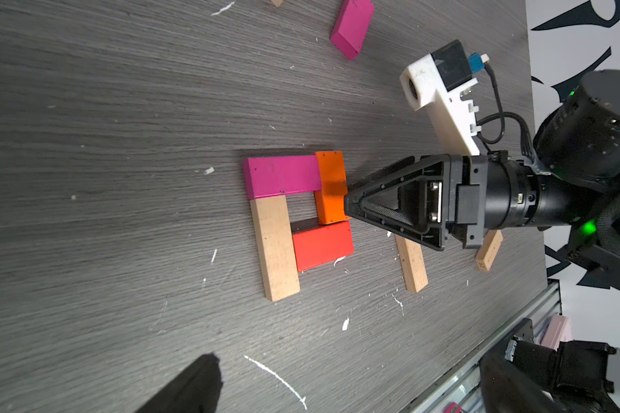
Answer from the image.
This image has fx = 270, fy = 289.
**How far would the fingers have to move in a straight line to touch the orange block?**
16.6 centimetres

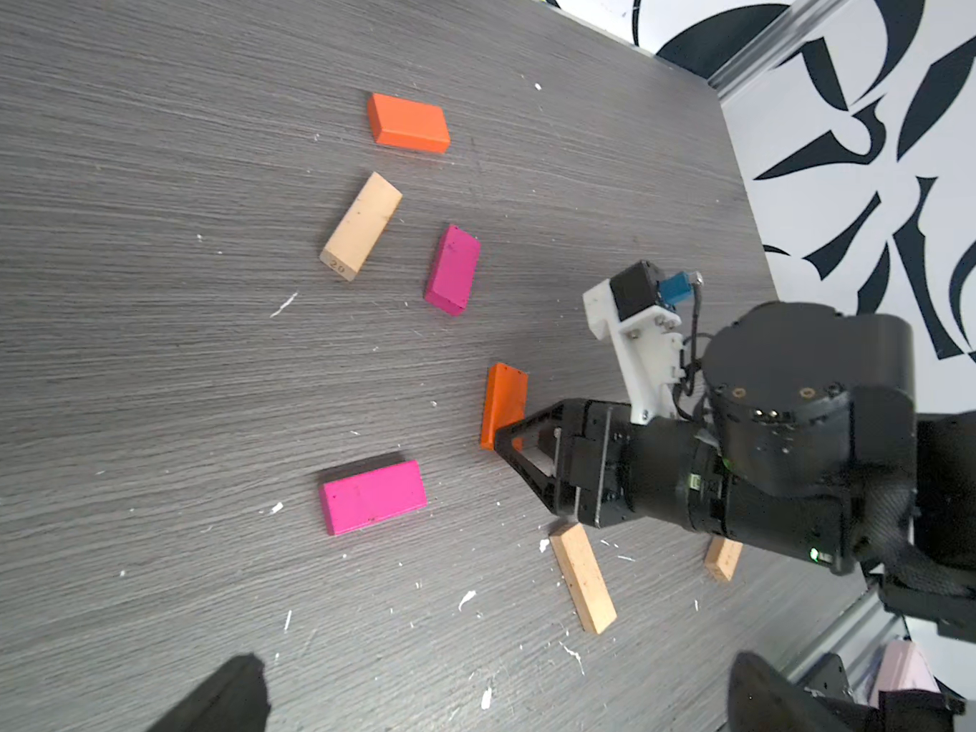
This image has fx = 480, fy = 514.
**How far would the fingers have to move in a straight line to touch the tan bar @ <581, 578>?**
28.2 centimetres

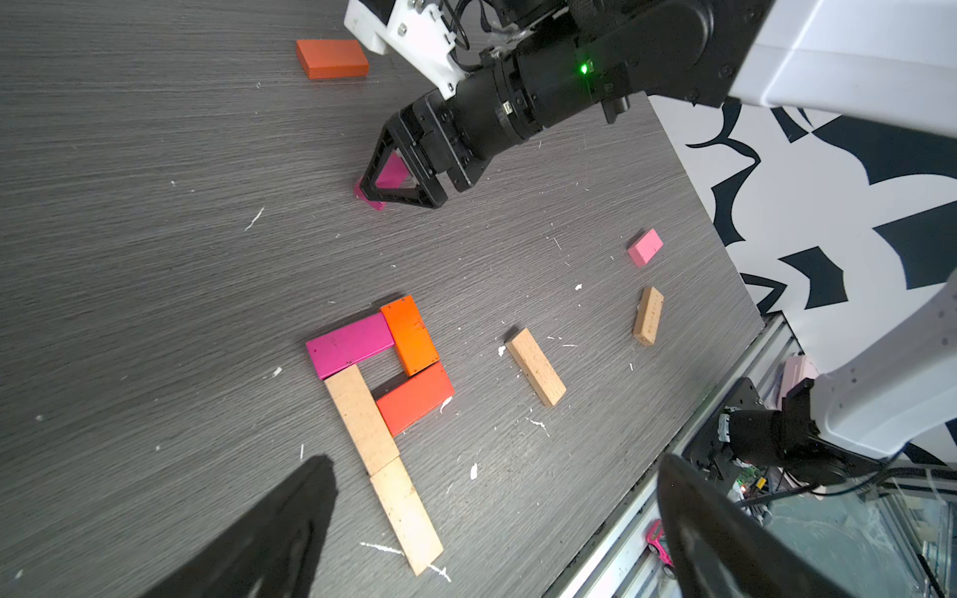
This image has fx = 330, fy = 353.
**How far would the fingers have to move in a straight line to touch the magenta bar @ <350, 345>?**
19.9 centimetres

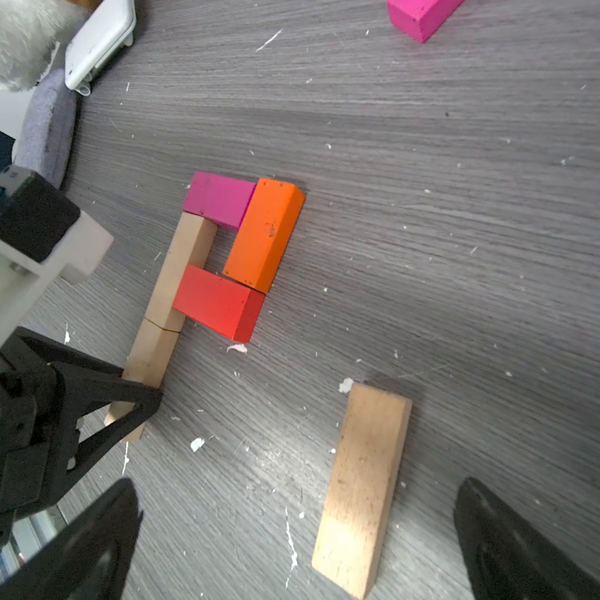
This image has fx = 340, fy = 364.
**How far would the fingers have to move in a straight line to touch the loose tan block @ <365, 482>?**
5.3 centimetres

